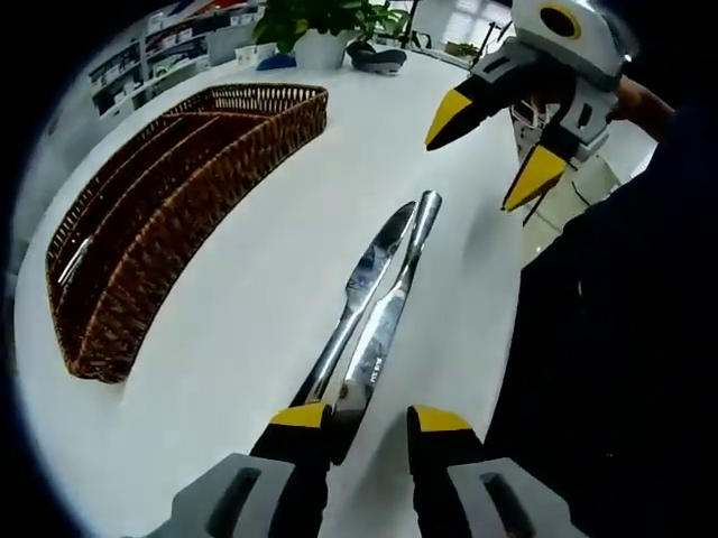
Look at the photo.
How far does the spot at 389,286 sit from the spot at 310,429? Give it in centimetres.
10.5 centimetres

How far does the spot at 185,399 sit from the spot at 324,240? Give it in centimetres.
14.6 centimetres

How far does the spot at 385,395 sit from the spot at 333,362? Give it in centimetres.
3.6 centimetres

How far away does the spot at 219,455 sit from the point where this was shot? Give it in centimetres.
9.1 centimetres

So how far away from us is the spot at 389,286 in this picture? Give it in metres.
0.158 metres

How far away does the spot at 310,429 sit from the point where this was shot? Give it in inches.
3.0 inches

